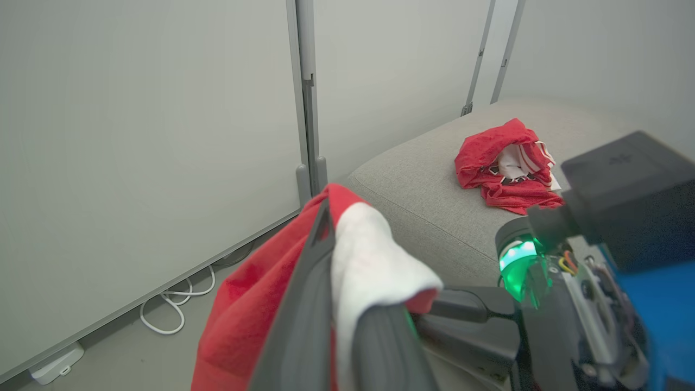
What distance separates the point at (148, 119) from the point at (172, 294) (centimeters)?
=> About 48.9 centimeters.
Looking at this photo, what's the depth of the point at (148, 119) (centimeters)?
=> About 50.5 centimeters.
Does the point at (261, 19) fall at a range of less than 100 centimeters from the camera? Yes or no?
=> Yes.
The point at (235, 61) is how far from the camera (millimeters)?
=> About 579 millimeters.
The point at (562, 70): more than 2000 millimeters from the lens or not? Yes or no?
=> No.
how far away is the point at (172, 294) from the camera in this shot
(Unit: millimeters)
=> About 719 millimeters.
